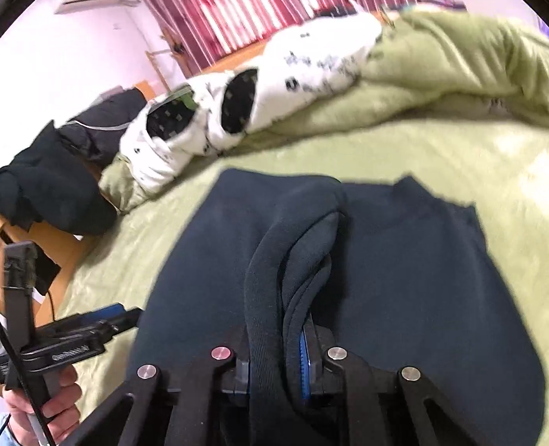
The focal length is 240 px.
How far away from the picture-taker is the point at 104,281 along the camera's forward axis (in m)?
0.43

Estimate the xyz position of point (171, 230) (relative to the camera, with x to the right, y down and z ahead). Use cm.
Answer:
(-20.3, 1.2, 44.7)

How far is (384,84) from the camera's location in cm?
37.7

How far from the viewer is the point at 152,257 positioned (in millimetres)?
405

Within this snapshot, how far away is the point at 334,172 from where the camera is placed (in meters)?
0.36

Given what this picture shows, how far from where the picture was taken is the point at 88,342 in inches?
4.96

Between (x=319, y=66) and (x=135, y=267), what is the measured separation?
51.8 cm

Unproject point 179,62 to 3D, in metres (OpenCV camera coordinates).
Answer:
(-0.972, -1.672, 1.958)

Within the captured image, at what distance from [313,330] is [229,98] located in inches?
20.83

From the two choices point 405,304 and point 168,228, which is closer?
point 405,304

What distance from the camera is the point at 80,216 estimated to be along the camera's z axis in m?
0.45

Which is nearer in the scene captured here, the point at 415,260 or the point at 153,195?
the point at 415,260

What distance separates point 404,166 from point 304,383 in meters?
0.33

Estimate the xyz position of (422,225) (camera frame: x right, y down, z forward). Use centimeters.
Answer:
(13.7, -0.1, 19.4)

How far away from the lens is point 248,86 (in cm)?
46.4

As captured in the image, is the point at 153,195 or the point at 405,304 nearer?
the point at 405,304

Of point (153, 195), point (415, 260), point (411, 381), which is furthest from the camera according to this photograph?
point (153, 195)

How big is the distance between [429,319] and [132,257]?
510 mm

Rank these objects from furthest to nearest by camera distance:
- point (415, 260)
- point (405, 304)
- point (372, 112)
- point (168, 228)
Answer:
point (168, 228), point (372, 112), point (415, 260), point (405, 304)

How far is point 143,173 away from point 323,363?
0.66m

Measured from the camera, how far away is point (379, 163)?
1.093 feet

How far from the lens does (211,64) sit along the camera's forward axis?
1906 mm

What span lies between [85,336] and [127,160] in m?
0.61
